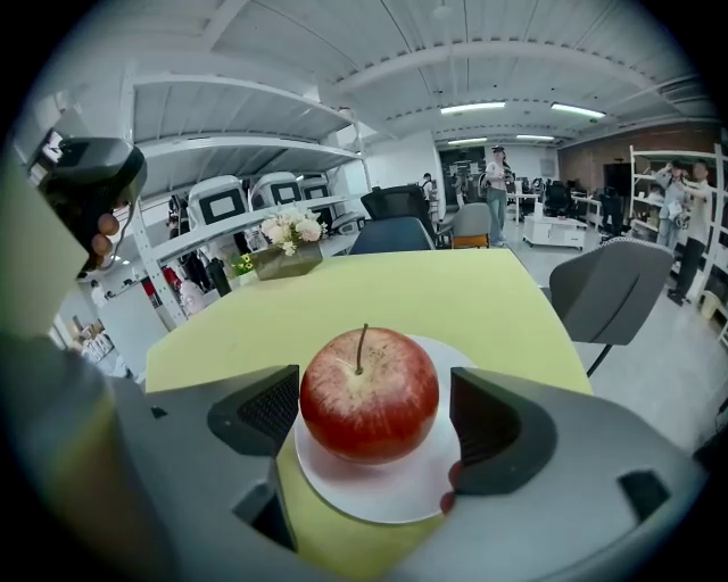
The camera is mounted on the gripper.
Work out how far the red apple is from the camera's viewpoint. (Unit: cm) 6.3 centimetres or so.
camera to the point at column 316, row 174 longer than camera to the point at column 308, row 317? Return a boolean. true
